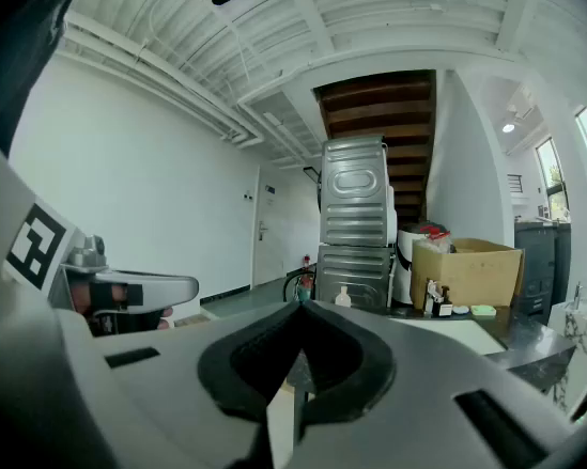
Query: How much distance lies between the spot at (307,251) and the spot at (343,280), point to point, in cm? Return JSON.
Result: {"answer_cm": 326.8}
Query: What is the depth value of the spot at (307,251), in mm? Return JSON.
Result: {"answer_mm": 4361}
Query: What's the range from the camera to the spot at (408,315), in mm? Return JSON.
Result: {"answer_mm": 612}
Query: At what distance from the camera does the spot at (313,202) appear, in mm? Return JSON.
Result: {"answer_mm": 4540}
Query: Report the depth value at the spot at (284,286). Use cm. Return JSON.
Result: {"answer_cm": 205.5}
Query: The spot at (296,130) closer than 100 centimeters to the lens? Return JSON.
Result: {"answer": false}
